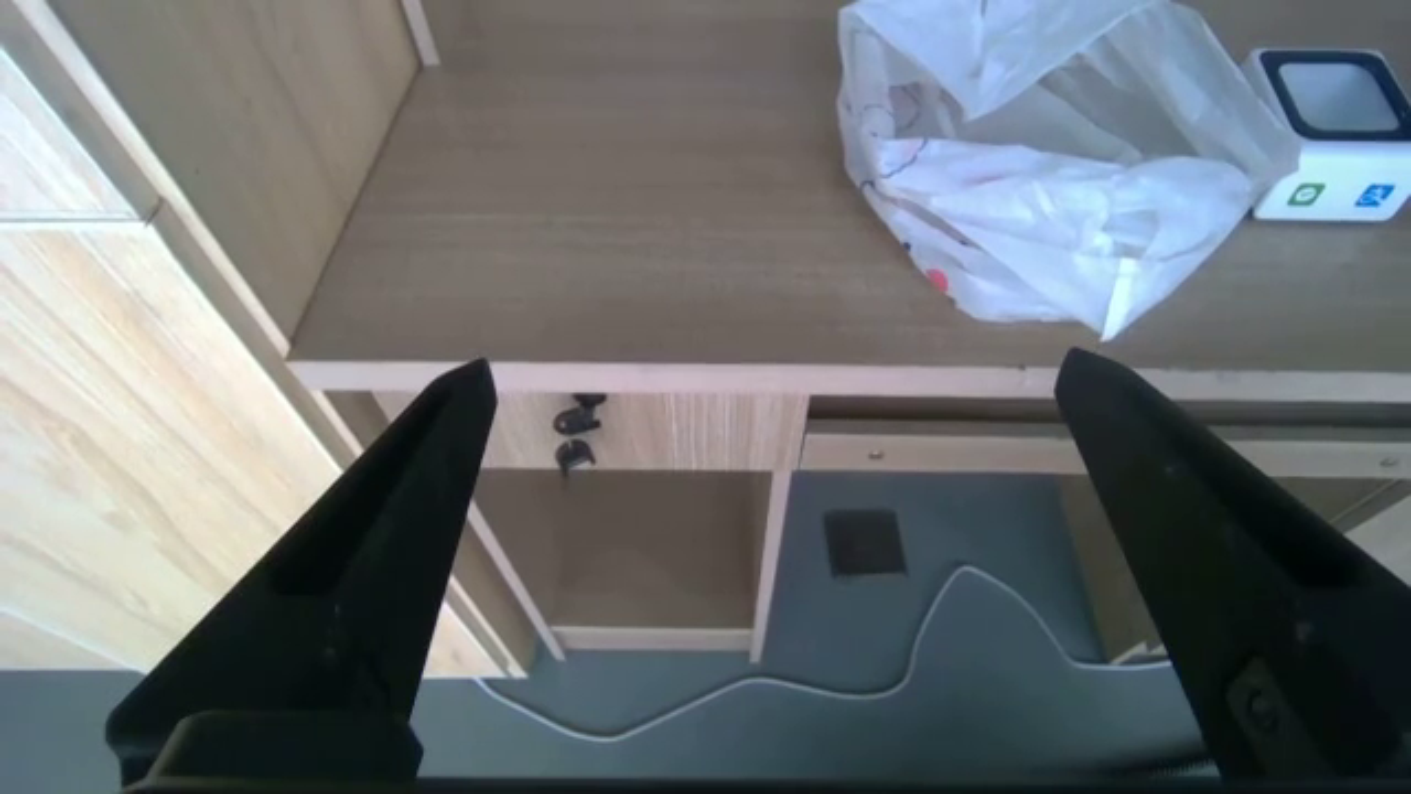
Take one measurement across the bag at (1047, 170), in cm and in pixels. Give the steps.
True size ≈ 27.0 cm
Edges: (847, 170), (1295, 170)
Size in the image = 1295 − 847 = 448 px
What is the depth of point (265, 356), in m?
0.42
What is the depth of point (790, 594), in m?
1.08
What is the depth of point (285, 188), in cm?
42.3
